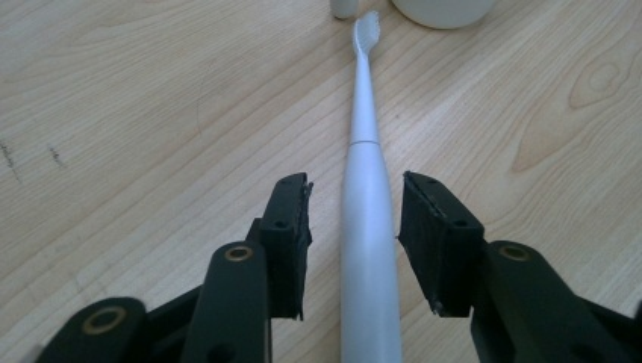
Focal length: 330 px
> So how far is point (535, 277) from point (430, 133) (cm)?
13.1 centimetres.
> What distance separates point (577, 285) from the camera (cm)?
15.8 centimetres.
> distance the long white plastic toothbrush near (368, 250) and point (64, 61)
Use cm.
21.3 centimetres.
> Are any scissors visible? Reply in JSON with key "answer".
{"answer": "no"}
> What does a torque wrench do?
It tightens a bolt or nut to a set amount of twisting force.
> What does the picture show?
A pale electric-style toothbrush lies on a light wood-grain surface between the two black jaws of a gripper, with parts of two whitish objects at the top edge.
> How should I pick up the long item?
Grip it gently by the thick handle and keep the bristles clean.
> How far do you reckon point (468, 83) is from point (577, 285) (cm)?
12.0 centimetres.
